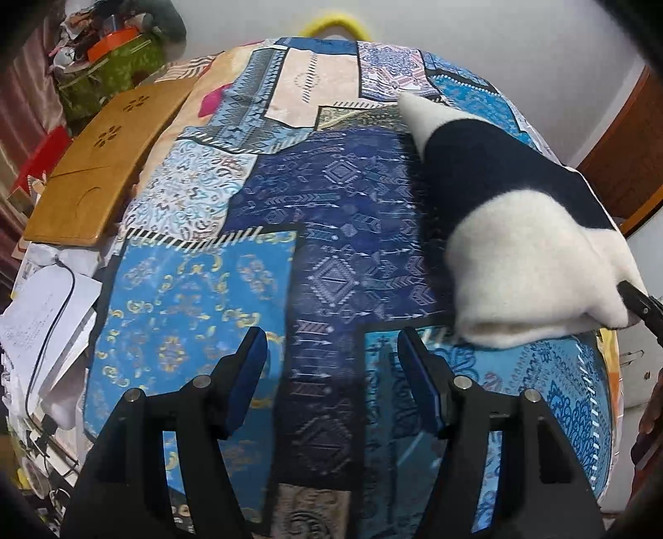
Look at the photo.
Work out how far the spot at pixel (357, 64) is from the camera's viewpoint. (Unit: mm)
435 mm

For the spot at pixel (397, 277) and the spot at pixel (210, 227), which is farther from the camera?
the spot at pixel (210, 227)

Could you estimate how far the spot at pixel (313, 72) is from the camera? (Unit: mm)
420 mm

